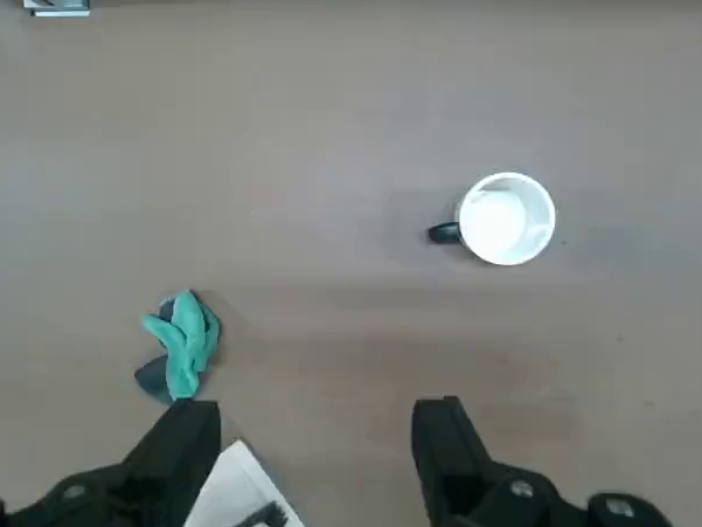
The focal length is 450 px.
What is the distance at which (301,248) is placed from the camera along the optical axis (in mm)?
569

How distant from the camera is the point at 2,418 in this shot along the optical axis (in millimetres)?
630

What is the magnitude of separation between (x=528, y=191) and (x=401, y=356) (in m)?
0.25

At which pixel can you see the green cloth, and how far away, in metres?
(181, 345), 0.553 metres

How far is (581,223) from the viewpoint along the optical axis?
539 mm

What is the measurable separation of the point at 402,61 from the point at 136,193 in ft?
1.23

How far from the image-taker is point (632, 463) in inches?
22.11

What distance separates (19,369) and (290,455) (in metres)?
0.40

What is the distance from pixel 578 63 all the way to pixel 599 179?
13.6cm

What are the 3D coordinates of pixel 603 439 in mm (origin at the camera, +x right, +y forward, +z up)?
(315, 562, -221)

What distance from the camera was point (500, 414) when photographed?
1.867ft

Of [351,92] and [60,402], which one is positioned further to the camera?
[60,402]

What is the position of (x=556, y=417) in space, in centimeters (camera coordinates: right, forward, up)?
(25.7, 56.4, -19.3)

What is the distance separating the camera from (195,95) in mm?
562

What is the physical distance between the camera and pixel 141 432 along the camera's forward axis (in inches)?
24.17

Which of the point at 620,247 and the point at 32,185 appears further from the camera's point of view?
the point at 32,185

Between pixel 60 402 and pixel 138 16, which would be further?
pixel 60 402

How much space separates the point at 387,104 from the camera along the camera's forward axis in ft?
1.78
